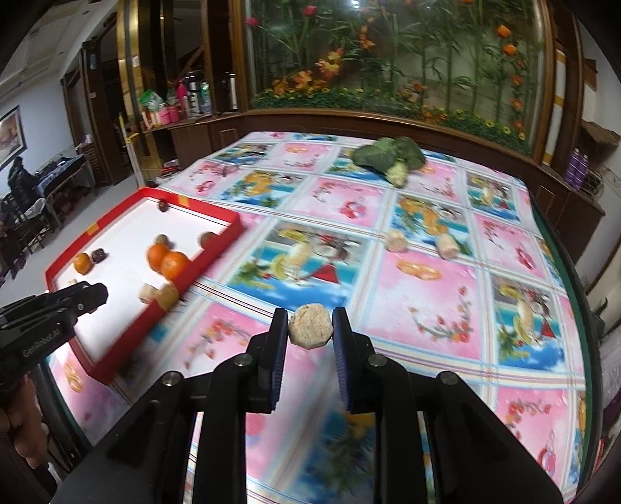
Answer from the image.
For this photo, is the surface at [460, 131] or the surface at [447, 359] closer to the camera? the surface at [447, 359]
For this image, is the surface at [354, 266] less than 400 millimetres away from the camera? yes
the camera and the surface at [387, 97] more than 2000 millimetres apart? no
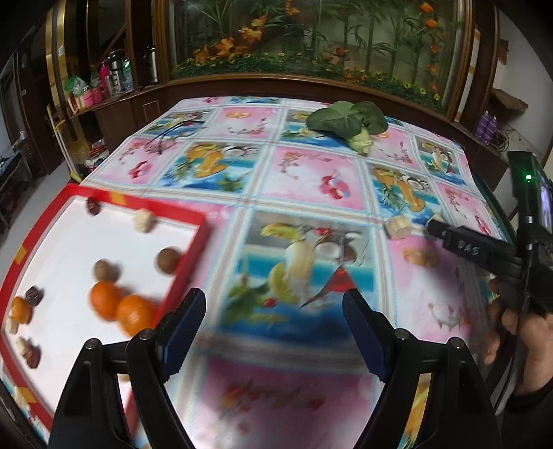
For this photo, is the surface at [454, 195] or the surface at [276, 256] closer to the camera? the surface at [276, 256]
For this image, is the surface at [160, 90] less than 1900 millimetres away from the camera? yes
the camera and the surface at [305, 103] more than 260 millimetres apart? yes
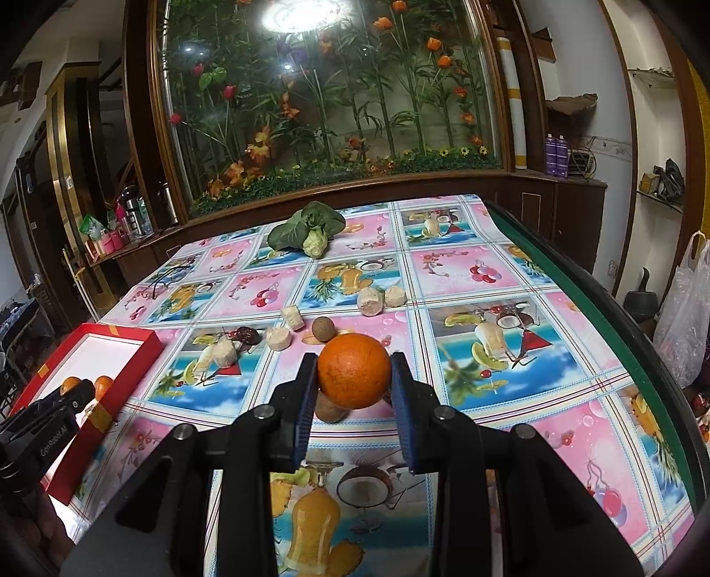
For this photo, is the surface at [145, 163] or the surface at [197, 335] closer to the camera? the surface at [197, 335]
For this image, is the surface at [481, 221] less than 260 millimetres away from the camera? no
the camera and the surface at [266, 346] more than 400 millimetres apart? no
